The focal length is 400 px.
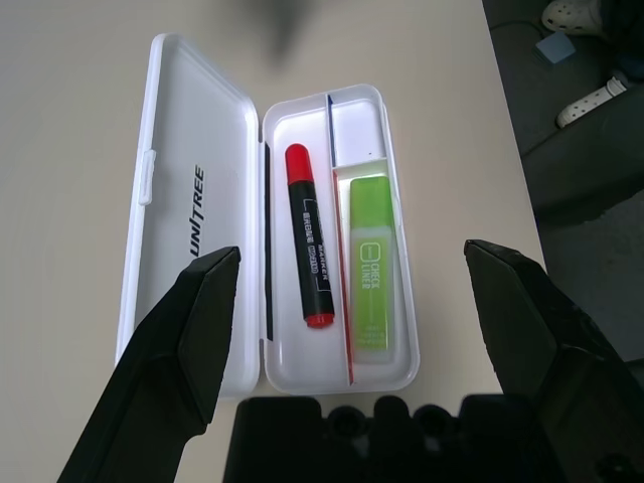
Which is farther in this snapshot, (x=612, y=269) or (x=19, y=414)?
(x=612, y=269)

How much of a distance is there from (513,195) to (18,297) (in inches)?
13.67

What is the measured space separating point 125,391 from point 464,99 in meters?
0.264

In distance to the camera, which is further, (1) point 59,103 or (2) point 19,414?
(1) point 59,103

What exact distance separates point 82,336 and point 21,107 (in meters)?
0.239

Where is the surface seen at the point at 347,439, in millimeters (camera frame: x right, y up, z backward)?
(4, -31, -62)

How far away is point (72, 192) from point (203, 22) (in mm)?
184

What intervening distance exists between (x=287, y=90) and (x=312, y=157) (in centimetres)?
6.7

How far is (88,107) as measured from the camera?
341mm

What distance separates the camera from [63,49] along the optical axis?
37.5cm

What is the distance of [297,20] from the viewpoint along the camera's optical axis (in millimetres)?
324

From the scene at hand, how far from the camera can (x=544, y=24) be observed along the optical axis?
106.7cm

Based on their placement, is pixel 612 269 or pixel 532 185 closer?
pixel 532 185

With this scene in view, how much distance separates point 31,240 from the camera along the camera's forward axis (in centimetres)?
30.4

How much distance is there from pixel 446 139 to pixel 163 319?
8.77 inches

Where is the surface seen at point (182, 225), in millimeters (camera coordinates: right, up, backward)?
(-72, 9, -205)

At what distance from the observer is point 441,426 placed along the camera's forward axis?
6.4 centimetres

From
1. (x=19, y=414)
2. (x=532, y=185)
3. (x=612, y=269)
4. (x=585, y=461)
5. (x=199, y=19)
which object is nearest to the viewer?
(x=585, y=461)

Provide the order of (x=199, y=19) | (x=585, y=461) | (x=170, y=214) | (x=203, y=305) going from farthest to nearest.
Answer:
(x=199, y=19)
(x=170, y=214)
(x=203, y=305)
(x=585, y=461)

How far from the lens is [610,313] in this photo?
2.862ft

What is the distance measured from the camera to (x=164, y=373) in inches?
3.11

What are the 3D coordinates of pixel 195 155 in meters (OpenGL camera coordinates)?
(-0.071, 0.050, -0.224)

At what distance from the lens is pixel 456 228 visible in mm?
235
